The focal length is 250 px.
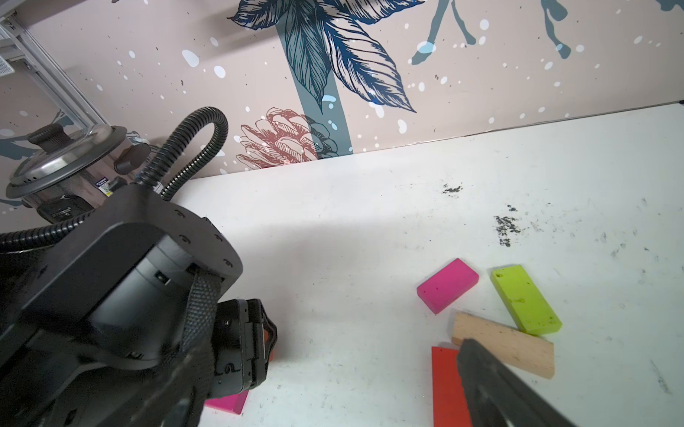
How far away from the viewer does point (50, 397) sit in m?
0.098

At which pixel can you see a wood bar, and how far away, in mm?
(510, 346), 221 mm

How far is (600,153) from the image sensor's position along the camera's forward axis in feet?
1.189

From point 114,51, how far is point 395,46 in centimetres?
58.3

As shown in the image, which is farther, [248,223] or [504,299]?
[248,223]

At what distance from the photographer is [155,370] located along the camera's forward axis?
0.125 meters

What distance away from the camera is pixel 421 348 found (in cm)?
25.1

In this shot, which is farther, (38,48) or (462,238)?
(38,48)

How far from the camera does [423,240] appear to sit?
33.8 cm

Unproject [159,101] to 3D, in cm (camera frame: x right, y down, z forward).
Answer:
(-43.1, -24.7, 57.3)

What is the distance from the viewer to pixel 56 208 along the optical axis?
0.413m

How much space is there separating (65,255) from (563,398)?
32.6 cm

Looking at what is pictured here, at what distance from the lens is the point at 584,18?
0.373 m

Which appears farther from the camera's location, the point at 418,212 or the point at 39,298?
the point at 418,212

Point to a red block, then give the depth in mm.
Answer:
[450,390], 211 mm

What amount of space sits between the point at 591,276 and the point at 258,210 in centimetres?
47.5

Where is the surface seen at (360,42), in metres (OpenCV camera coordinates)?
(0.033, -0.284, 0.440)

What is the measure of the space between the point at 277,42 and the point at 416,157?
0.328m

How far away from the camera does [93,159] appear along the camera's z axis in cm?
41.8

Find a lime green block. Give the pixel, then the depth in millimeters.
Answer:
[524, 299], 243 millimeters
